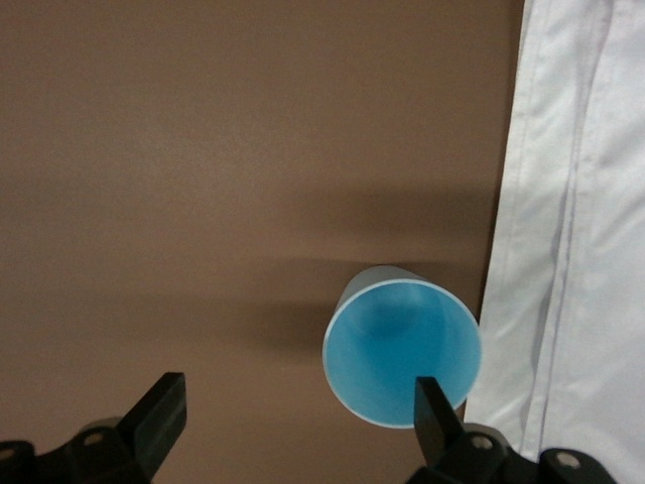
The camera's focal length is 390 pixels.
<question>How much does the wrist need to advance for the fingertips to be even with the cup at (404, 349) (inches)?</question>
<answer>3.6 inches</answer>
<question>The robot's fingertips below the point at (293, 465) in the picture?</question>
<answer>No</answer>
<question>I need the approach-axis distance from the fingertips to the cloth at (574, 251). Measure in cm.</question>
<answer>9.6 centimetres</answer>
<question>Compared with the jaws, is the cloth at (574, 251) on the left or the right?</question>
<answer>Right</answer>
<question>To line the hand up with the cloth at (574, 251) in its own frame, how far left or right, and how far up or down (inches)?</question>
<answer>6.9 inches to the right, then 2.0 inches up</answer>
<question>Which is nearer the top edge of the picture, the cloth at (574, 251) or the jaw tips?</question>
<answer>The cloth at (574, 251)</answer>
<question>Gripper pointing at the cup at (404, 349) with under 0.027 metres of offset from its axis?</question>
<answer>No</answer>
